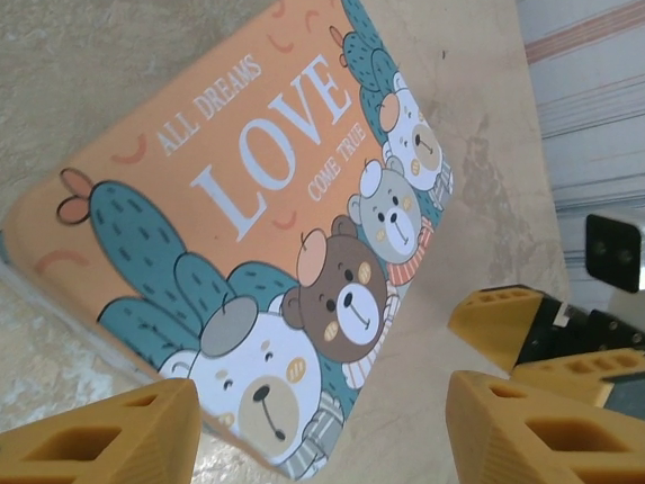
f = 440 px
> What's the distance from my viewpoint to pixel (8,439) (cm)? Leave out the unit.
6.7
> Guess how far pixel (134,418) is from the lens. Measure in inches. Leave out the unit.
2.9
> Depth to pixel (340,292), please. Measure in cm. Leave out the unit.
17.1
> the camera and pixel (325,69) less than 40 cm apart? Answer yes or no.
Yes
